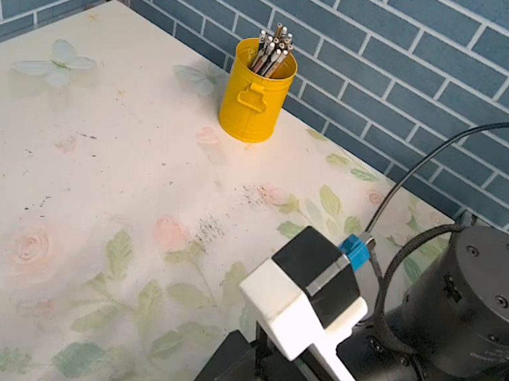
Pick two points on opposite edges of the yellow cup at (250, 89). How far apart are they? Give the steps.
Actual span ≈ 8.2 cm
Edges: (228, 81), (282, 102)
Span in the image = √((282 - 228)² + (102 - 81)²) = 58 px
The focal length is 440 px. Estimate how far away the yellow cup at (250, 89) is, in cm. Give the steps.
Depth = focal length · actual span / span in the image = 440 · 8.2 / 58 = 62.2 cm
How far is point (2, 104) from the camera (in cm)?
59.2
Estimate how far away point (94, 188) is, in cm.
54.2
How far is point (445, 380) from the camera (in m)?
0.265
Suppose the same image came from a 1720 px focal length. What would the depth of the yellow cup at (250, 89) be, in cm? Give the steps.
Depth = focal length · actual span / span in the image = 1720 · 8.2 / 58 = 243.2 cm
